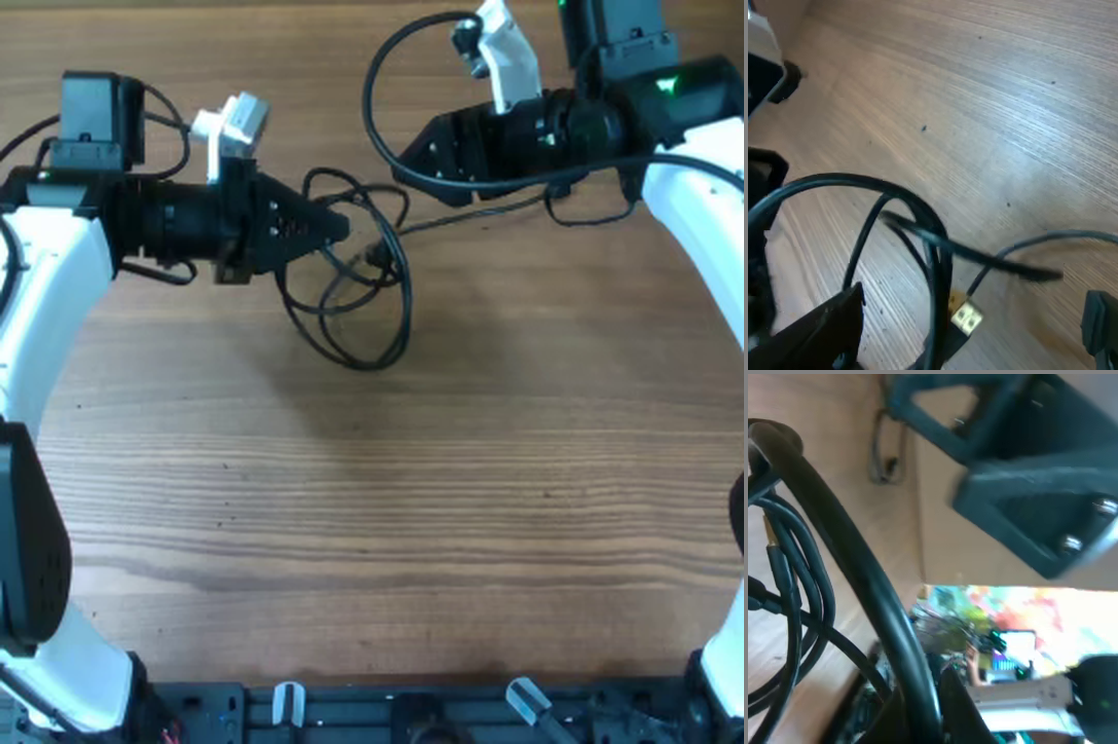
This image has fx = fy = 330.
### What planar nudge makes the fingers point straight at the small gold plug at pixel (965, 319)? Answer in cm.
left 0.7 centimeters, down 7.2 centimeters

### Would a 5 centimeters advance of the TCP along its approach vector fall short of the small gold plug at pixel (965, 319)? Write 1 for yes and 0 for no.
1

